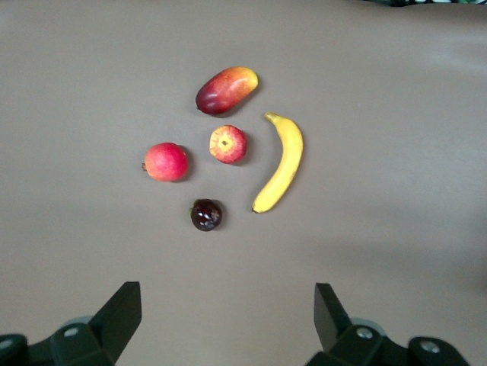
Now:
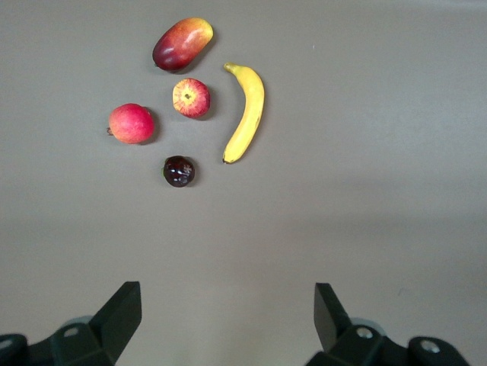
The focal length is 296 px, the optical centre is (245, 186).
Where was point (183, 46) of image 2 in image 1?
[227, 94]
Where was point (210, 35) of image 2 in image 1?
[255, 84]
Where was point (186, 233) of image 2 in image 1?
[205, 278]
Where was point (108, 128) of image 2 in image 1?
[143, 163]
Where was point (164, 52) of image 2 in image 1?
[207, 97]
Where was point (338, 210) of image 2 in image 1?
[368, 278]
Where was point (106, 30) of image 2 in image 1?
[155, 69]
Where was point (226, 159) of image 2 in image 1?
[255, 209]
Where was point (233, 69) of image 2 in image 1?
[273, 119]
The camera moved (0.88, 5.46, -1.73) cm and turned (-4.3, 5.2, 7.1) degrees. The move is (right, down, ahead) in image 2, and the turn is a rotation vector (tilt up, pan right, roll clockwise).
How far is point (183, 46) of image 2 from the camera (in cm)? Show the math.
Same point in image 1: (227, 94)
Lens distortion: small
Without the rotation = (227, 94) rotated by (4.3, -5.2, -7.1) degrees = (186, 73)
Parallax in y = 73 − 46 = 27 px
Pixels from centre = 73 − 186 = -113 px
Depth = (focal length × move down − pixels from centre × move ahead) / parallax = (296 × 5.46 − (-113) × (-1.73)) / 27 = (1616.16 − 195.49) / 27 = 1420.67 / 27 = 52.6 cm
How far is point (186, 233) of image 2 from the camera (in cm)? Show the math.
Same point in image 1: (205, 278)
Lens distortion: small
Without the rotation = (205, 278) rotated by (4.3, -5.2, -7.1) degrees = (189, 261)
Parallax in y = 261 − 233 = 28 px
Pixels from centre = 261 − 186 = 75 px
Depth = (focal length × move down − pixels from centre × move ahead) / parallax = (296 × 5.46 − 75 × (-1.73)) / 28 = (1616.16 − (-129.75)) / 28 = 1745.91 / 28 = 62.4 cm
